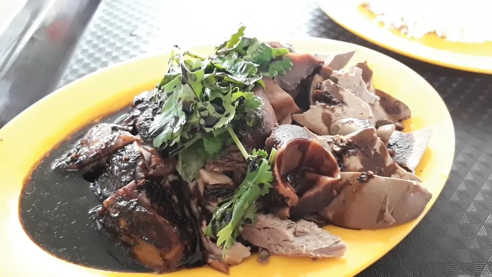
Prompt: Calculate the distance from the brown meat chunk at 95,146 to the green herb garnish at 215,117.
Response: Around 8.1 cm

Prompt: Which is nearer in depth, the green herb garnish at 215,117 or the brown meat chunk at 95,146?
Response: The green herb garnish

